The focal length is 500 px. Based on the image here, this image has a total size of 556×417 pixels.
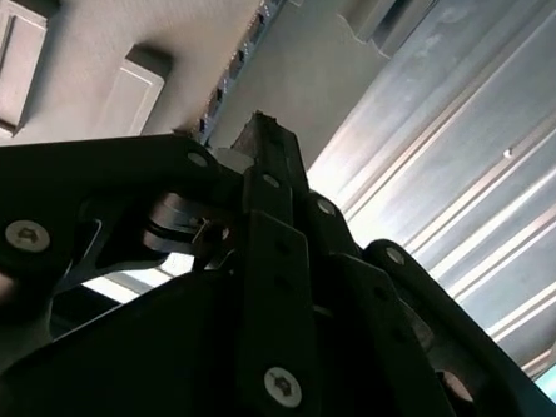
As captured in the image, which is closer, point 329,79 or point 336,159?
point 329,79

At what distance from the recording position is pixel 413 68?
0.20 meters

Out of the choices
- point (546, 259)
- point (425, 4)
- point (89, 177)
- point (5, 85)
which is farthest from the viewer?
point (546, 259)

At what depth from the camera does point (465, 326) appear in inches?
4.47

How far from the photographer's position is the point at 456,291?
0.889 ft

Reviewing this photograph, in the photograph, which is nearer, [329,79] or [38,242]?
[38,242]

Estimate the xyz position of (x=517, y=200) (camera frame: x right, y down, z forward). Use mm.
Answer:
(109, -4, 237)

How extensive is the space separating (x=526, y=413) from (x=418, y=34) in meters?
0.14

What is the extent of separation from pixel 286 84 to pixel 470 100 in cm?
7.6

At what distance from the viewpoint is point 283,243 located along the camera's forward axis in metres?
0.10

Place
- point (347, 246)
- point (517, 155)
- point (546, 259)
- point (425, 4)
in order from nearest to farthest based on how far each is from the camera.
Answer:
1. point (347, 246)
2. point (425, 4)
3. point (517, 155)
4. point (546, 259)

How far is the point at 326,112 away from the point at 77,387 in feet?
0.54

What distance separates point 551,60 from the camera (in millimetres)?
198

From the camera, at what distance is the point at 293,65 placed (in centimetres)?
19.3

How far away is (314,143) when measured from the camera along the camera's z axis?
0.701 ft

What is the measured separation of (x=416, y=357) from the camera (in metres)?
0.09

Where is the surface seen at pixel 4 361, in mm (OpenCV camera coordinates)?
(-39, 22, 68)

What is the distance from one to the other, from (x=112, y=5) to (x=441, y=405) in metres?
0.17

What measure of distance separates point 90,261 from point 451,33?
0.525 feet

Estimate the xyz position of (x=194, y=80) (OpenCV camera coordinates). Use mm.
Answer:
(-34, -51, 195)

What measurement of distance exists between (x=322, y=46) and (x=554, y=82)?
0.309 feet

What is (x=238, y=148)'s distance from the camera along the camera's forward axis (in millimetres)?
159
